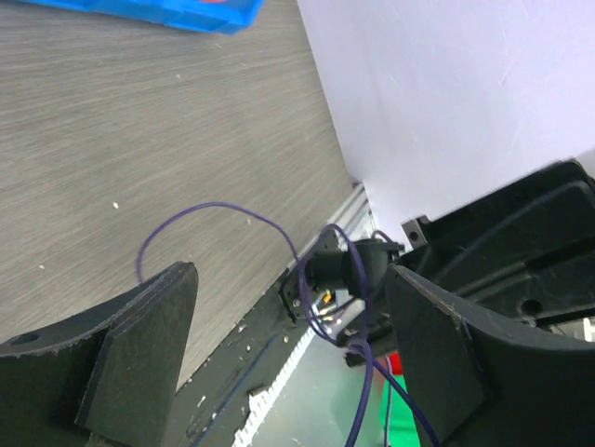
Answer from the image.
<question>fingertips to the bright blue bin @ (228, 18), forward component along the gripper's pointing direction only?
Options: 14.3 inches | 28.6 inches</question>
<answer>14.3 inches</answer>
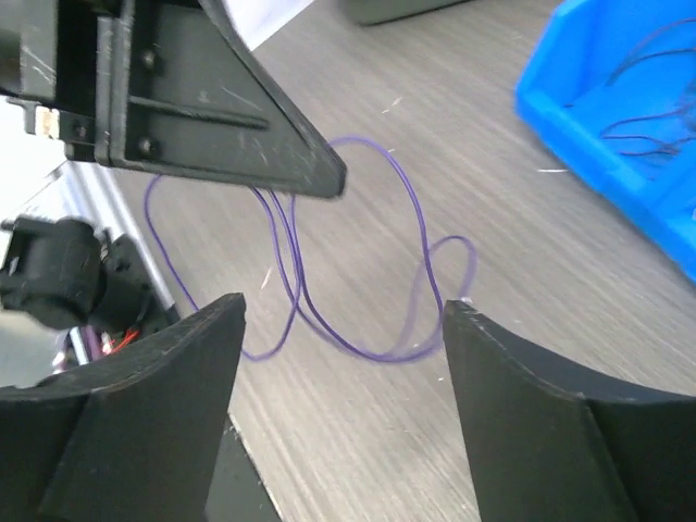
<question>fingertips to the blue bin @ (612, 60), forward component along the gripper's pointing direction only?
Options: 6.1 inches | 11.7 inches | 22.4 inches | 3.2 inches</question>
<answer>11.7 inches</answer>
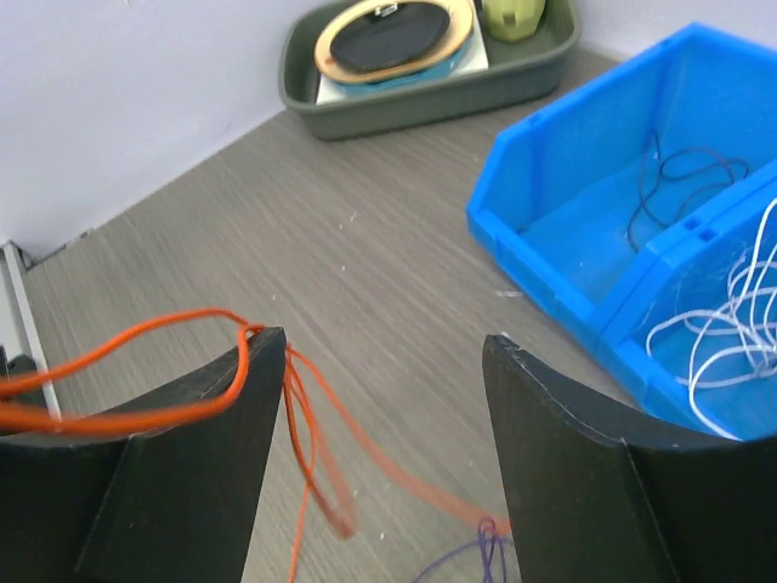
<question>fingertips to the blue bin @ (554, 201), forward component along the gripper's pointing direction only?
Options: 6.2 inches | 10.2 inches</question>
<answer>10.2 inches</answer>
